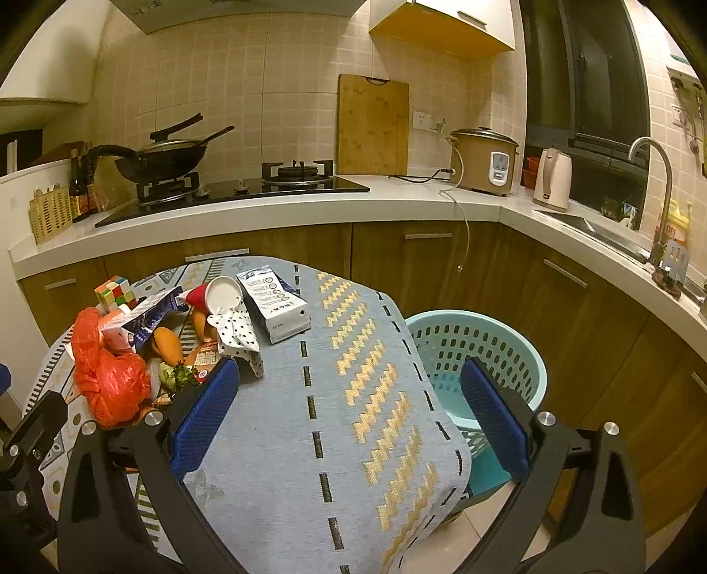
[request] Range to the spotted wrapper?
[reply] The distance from the camera to the spotted wrapper is 251 millimetres.
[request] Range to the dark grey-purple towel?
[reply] There isn't a dark grey-purple towel in this view.
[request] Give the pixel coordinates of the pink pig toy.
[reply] No pink pig toy in view, so I can't say.
